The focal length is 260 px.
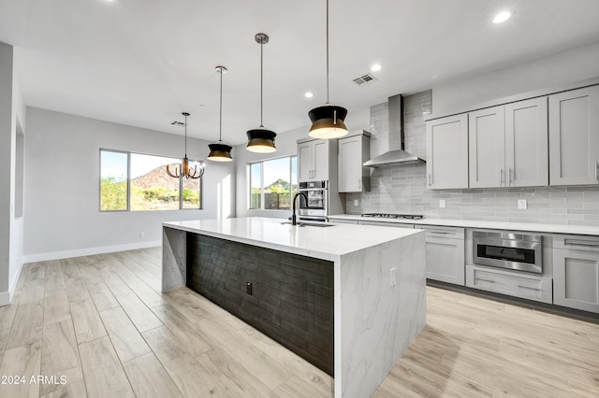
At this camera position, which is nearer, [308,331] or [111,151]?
[308,331]

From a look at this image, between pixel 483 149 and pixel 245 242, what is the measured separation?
3130 millimetres

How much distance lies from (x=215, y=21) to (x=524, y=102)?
3.40 m

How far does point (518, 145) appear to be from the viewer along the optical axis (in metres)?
2.97

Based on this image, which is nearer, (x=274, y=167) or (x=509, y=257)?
(x=509, y=257)

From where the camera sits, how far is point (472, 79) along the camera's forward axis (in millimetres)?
3518

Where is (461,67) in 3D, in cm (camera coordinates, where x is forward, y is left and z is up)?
(324, -203, 164)

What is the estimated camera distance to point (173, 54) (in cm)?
298

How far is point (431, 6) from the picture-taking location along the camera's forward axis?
2223mm

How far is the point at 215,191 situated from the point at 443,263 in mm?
5990

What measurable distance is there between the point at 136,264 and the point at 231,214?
11.6 ft

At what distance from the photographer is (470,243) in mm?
3041

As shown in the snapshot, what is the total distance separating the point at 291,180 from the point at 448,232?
12.6 ft

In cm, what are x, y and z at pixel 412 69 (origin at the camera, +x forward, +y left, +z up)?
(331, -144, 165)

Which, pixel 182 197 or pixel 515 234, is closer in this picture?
pixel 515 234

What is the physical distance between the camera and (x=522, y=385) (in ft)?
5.14

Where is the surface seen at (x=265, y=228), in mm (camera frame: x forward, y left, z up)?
(2482, 327, -282)

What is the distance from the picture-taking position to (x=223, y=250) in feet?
8.70

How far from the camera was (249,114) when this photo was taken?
16.7 ft

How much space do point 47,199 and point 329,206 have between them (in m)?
5.18

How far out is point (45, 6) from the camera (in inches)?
87.7

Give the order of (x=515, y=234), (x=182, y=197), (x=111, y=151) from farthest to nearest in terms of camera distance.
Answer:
(x=182, y=197), (x=111, y=151), (x=515, y=234)

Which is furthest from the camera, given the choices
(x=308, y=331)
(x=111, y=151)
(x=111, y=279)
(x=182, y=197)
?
(x=182, y=197)
